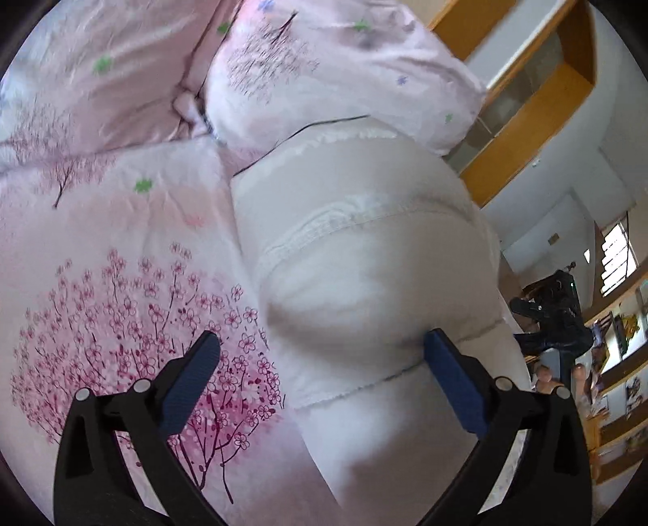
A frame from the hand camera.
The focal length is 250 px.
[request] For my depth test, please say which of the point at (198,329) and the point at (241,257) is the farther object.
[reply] The point at (241,257)
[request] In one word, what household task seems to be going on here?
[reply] Bedmaking
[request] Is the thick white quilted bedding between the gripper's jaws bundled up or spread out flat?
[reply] Bundled up
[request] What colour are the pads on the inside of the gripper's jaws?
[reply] Dark blue
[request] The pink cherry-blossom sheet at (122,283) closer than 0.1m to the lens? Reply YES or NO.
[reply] NO
